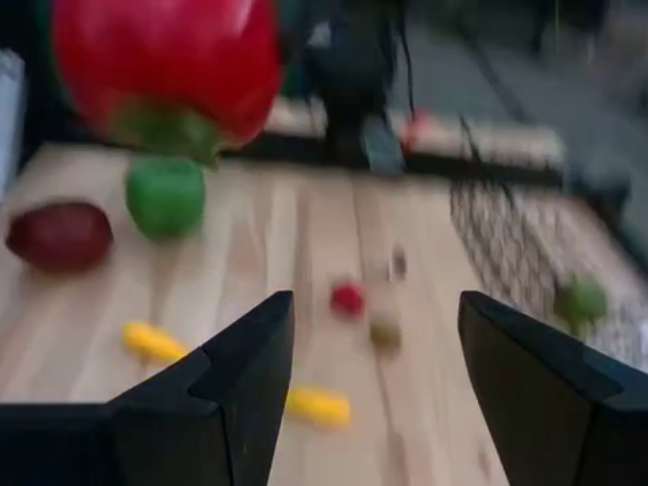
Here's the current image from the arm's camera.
The point at (27,78) is it farther from camera than the point at (2,273)? (yes/no)

Yes.

Which of these is closer to the viewer: the point at (542,116) or the point at (137,88)?

The point at (137,88).

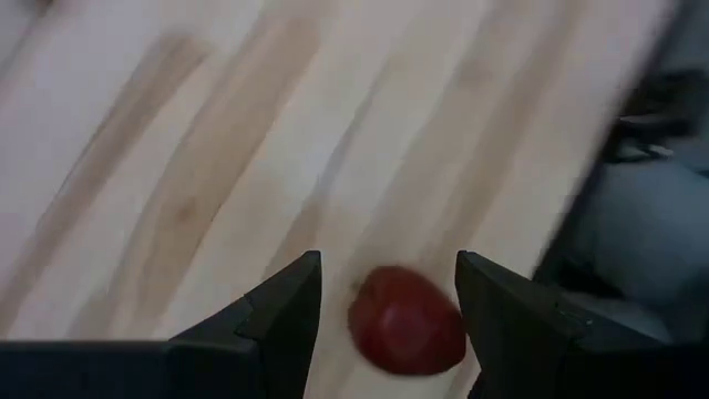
The point at (425,202) is it farther from camera than the point at (294,356)? (yes/no)

Yes.

Which of these is closer to the viewer: the point at (83,144) or the point at (525,74)?

The point at (83,144).

